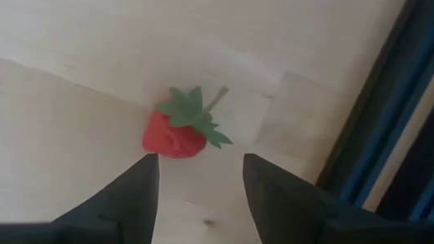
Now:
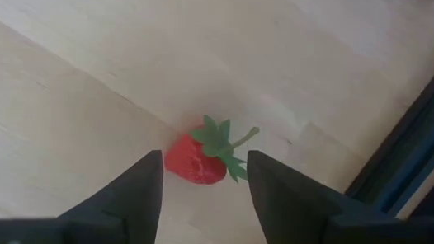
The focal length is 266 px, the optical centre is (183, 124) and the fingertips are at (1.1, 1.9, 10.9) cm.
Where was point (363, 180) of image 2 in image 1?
[356, 119]
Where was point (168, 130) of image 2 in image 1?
[138, 110]
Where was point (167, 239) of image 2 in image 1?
[168, 217]
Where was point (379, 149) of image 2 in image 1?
[366, 83]
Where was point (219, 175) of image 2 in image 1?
[198, 145]
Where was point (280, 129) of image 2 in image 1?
[257, 85]
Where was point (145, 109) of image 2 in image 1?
[110, 94]
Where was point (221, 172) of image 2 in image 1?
[200, 142]
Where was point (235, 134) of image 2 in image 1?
[206, 100]
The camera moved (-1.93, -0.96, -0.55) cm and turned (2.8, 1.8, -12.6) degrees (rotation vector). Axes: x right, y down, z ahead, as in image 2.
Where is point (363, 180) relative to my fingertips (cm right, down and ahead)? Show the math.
Match in image 1: (356, 119)
Lens distortion: small
Without the rotation = (356, 119) rotated by (-2.8, -1.8, 12.6) degrees = (341, 168)
Shift in x = 341 - 363 = -22 px
Pixels from centre = 341 - 183 = 158 px
Depth = (focal length * move right - pixels from centre * move ahead) / shift = (266 * (-1.93) - 158 * (-0.55)) / (-22) = (-513.38 - (-86.9)) / (-22) = -426.48 / (-22) = 19.4 cm
Right of the camera = (x - centre x) * depth / focal length = (363 - 183) * 19.4 / 266 = 13.1 cm
Down from the camera = (y - centre y) * depth / focal length = (180 - 124) * 19.4 / 266 = 4.1 cm
From the fingertips = (right, down, depth) - fingertips = (13.1, 4.1, 19.4) - (1.1, 1.9, 10.9) = (12.0, 2.2, 8.5) cm
Between the fingers? no
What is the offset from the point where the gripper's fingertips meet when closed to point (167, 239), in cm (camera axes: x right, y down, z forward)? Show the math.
Match in image 1: (168, 217)
Lens distortion: small
Without the rotation = (168, 217) rotated by (-2.8, -1.8, 12.6) degrees = (137, 226)
Shift in x = 137 - 167 = -30 px
Pixels from centre = 137 - 183 = -46 px
Depth = (focal length * move right - pixels from centre * move ahead) / shift = (266 * (-1.93) - (-46) * (-0.55)) / (-30) = (-513.38 - 25.3) / (-30) = -538.68 / (-30) = 18.0 cm
Right of the camera = (x - centre x) * depth / focal length = (167 - 183) * 18.0 / 266 = -1.1 cm
Down from the camera = (y - centre y) * depth / focal length = (239 - 124) * 18.0 / 266 = 7.8 cm
From the fingertips = (right, down, depth) - fingertips = (-1.1, 7.8, 18.0) - (1.1, 1.9, 10.9) = (-2.2, 5.9, 7.1) cm
Between the fingers? no
